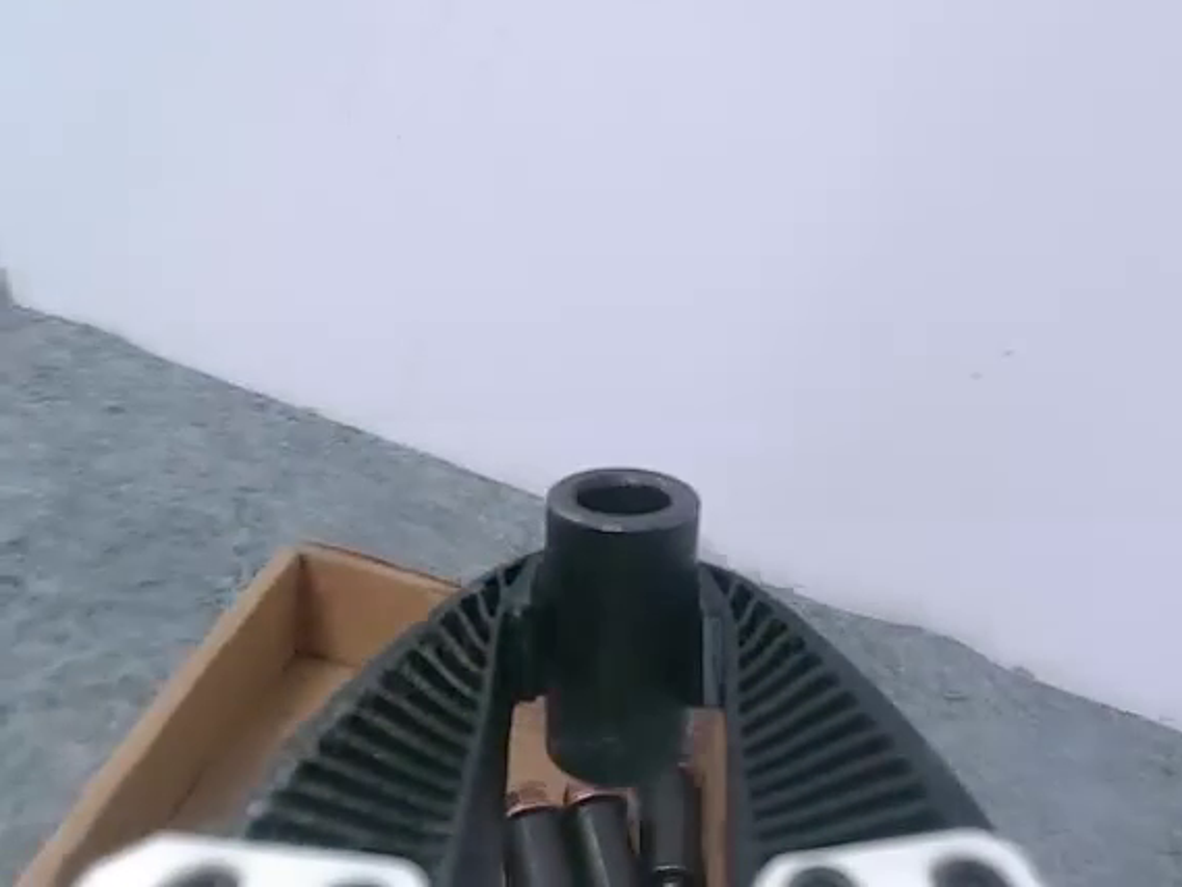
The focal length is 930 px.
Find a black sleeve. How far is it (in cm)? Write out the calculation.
Pixel: (622, 536)
Edge pixels: (543, 627), (701, 627)
Span in the image = 701 - 543 = 158 px
Physical span ≈ 2.0 cm
Depth = focal length · physical span / span in the image = 930 · 2.0 / 158 = 11.8 cm
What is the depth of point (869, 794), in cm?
8.1
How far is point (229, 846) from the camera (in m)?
0.072
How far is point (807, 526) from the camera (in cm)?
43.2
